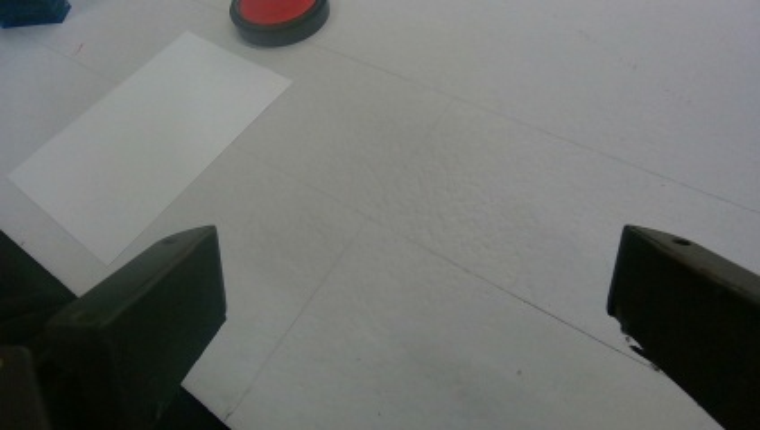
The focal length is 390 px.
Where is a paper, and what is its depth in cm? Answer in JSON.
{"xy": [149, 137], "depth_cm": 23.5}
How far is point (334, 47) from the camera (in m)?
0.26
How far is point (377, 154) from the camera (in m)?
0.21
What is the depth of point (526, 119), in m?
0.22
